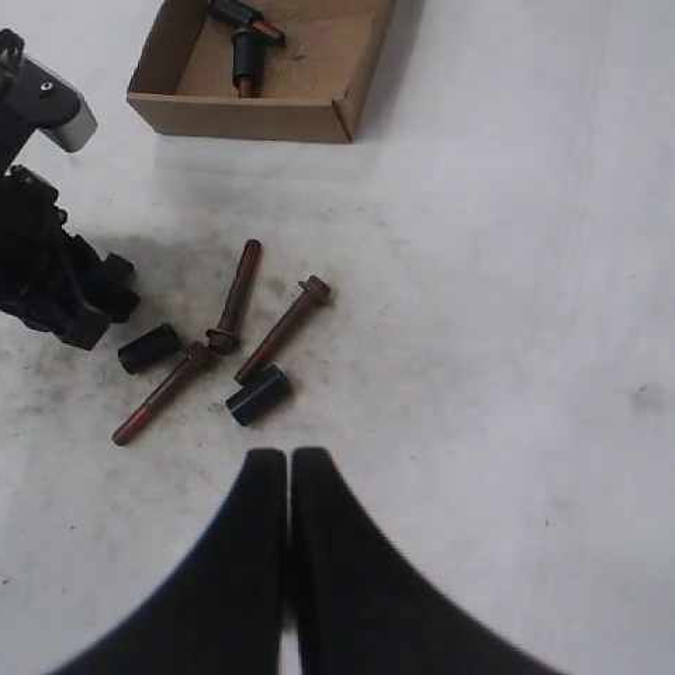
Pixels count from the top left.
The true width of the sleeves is 18 mm.
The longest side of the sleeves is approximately 37 mm.
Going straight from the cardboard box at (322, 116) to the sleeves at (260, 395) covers 174 mm.
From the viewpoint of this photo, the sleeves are 374 mm away.
